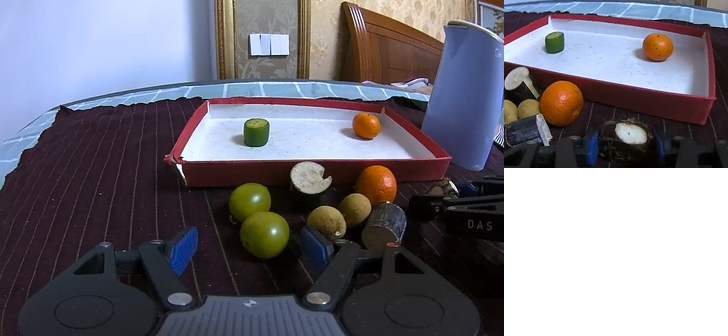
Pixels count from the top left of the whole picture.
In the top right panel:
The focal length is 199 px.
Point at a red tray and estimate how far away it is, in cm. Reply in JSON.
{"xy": [606, 94], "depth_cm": 19.0}
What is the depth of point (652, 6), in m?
0.546
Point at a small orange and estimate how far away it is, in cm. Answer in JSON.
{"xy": [657, 47], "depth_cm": 25.9}
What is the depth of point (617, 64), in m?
0.271
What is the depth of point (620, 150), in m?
0.114
